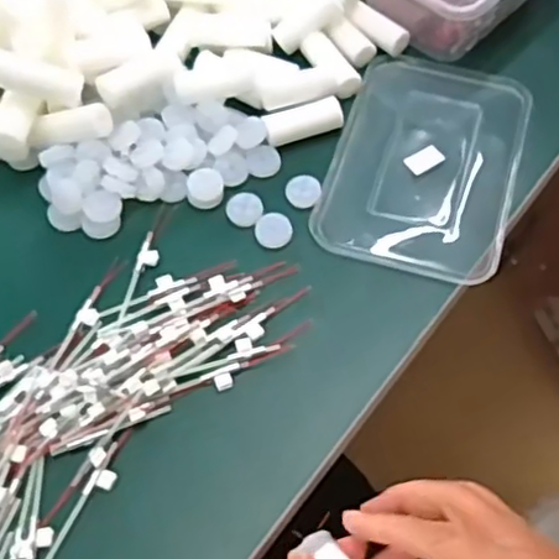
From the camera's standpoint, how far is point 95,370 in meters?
0.399

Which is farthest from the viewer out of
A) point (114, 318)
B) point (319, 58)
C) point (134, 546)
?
point (319, 58)

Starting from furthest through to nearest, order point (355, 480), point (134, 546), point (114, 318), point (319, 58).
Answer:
point (355, 480) > point (319, 58) > point (114, 318) > point (134, 546)

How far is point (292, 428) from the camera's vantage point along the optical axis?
15.47 inches

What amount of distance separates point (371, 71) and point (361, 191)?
0.345 feet

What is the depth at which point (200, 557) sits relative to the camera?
0.364m

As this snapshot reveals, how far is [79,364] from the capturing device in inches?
15.99

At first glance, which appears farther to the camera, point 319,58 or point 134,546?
point 319,58

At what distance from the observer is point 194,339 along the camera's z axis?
41.1 cm

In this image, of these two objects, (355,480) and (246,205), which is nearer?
(246,205)

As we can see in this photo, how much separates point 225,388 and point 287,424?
37 mm

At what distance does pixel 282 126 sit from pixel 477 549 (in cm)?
27.7

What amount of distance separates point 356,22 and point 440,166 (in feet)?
0.425

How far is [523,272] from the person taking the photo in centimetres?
127.3

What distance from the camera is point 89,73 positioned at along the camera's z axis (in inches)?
18.49

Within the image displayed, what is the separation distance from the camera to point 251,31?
0.521m

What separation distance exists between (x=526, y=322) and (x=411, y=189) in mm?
795

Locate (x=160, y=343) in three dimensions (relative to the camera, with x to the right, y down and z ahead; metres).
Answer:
(-0.062, 0.033, 0.409)

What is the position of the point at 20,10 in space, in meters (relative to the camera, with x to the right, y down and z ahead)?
(-0.147, -0.155, 0.455)

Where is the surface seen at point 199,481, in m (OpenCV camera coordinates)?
(-0.038, 0.100, 0.381)

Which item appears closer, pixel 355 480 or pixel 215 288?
pixel 215 288

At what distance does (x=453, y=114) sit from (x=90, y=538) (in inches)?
13.00

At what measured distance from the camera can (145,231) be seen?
45.3cm
